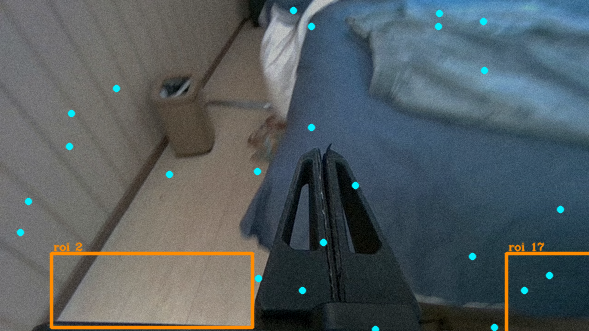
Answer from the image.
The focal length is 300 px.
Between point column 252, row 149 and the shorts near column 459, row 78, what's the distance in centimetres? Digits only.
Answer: 91.4
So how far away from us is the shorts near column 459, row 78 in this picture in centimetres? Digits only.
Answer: 47.4
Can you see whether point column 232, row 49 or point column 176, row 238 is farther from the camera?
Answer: point column 232, row 49
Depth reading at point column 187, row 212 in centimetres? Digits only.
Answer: 105.3
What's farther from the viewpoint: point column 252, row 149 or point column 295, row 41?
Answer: point column 252, row 149
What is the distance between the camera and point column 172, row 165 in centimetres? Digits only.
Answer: 122.2
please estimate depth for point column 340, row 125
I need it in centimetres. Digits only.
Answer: 44.6
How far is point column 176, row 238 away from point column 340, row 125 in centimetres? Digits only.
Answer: 76.5
